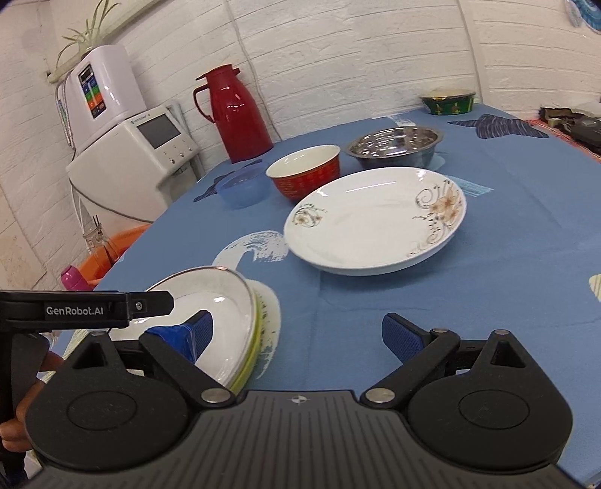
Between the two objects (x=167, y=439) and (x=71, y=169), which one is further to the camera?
(x=71, y=169)

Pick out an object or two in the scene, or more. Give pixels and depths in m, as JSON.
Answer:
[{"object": "round floral plate", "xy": [376, 218], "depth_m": 0.295}]

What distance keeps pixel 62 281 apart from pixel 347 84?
0.964m

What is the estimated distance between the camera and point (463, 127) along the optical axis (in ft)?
1.548

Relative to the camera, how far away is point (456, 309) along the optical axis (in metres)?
0.171

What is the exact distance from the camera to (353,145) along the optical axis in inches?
15.63

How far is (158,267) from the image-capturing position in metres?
0.381

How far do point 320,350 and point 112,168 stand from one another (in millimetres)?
863

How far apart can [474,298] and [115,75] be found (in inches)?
38.94

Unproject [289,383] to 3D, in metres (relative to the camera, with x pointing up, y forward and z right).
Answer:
(-0.091, 0.170, -0.007)

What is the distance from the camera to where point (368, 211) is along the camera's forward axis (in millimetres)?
310

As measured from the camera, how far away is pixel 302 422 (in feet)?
0.157

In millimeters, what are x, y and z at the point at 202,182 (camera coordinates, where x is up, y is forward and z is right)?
(172, 728, -270)

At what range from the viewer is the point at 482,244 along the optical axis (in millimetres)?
211

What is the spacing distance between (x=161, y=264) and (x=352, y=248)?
0.940ft

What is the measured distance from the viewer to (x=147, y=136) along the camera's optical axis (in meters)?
0.691

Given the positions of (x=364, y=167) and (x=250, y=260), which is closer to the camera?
(x=250, y=260)

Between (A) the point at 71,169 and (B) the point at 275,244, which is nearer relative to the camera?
(B) the point at 275,244
